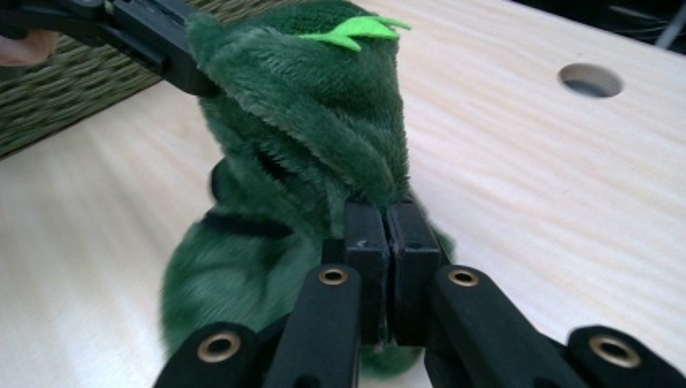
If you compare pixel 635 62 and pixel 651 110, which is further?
pixel 635 62

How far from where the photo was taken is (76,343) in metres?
0.194

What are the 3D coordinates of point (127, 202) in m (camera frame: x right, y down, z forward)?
(-0.154, 0.007, 0.251)

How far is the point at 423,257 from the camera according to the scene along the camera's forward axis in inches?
2.86

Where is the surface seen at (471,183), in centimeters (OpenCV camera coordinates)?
(8.9, -0.7, 24.3)

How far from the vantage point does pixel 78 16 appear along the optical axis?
119 mm

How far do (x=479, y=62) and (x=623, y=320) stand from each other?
23.8cm

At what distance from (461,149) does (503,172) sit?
0.034 meters

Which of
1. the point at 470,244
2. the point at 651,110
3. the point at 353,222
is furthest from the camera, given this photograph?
the point at 651,110

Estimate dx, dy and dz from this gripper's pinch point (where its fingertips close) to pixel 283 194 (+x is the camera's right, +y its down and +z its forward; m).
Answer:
(-0.028, -0.006, 0.000)

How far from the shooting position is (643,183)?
0.235m

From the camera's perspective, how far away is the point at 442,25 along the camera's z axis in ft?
1.210

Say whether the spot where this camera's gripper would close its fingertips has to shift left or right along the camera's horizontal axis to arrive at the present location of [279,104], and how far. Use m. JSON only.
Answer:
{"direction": "left", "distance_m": 0.024}

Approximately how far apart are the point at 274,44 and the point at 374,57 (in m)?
0.026

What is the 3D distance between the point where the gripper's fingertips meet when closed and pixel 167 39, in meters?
0.095

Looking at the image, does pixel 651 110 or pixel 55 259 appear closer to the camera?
pixel 55 259

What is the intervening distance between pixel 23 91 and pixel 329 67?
0.306 meters

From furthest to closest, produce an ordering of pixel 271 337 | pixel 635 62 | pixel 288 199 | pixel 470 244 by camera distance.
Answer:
pixel 635 62, pixel 470 244, pixel 288 199, pixel 271 337

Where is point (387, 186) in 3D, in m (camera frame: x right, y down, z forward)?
(0.012, -0.002, 0.095)

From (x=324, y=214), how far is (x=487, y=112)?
22.9 cm

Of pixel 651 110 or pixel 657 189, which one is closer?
pixel 657 189

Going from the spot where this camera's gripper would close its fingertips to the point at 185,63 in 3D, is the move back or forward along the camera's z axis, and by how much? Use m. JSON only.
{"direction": "forward", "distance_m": 0.018}

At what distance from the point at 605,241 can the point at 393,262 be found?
0.659 feet

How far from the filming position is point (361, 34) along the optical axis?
0.091 metres

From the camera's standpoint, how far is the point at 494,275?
20.3 centimetres

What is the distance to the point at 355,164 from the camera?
92mm

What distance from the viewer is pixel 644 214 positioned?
0.221m
